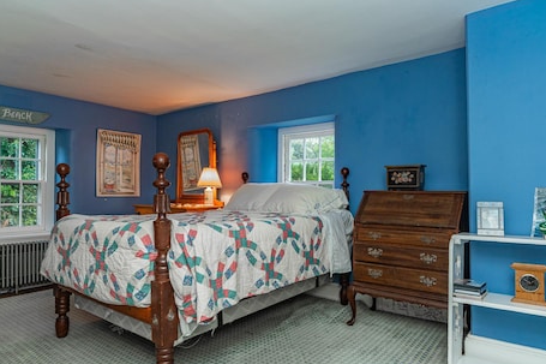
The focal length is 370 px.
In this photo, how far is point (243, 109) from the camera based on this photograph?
14.9 feet

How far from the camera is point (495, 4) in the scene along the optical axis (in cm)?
226

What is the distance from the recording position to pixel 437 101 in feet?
10.2

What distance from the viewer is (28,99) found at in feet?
14.0

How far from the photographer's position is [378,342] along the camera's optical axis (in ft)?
8.41

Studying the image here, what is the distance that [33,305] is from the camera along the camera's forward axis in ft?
11.6

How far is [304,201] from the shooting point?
10.9ft

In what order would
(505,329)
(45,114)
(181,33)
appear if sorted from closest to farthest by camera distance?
(505,329) → (181,33) → (45,114)

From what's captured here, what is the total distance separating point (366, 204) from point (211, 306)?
1479 mm

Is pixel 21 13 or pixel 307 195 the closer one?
pixel 21 13

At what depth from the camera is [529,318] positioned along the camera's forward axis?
212cm

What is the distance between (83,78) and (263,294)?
286cm

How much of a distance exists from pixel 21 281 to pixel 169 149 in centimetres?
239

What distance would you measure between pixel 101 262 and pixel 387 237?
1915 millimetres

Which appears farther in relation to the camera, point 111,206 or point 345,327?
point 111,206

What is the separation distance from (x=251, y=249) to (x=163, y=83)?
7.75 feet

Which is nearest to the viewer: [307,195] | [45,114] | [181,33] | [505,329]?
[505,329]

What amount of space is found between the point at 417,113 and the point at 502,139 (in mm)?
1029

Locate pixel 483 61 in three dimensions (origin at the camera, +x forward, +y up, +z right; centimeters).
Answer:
(232, 77, 136)

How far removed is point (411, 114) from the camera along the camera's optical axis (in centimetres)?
325

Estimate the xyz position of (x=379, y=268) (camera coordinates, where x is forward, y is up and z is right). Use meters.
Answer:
(2.69, -0.65, 0.80)

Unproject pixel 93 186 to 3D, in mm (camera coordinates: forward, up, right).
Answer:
(4817, -66, -2320)
